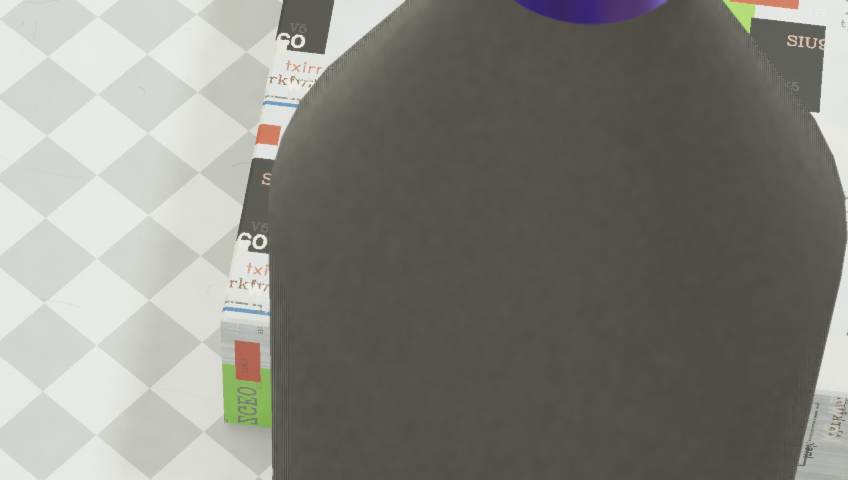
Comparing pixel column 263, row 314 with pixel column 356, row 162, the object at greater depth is pixel column 263, row 314.
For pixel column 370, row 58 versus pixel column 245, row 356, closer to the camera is pixel column 370, row 58.
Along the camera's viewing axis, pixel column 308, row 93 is 20.1 inches out.
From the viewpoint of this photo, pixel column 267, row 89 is 29.6 inches away.
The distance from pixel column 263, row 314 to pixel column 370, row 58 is 9.4 inches.
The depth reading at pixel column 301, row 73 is 29.7 inches.
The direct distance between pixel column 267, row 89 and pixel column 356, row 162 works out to 10.9 inches.
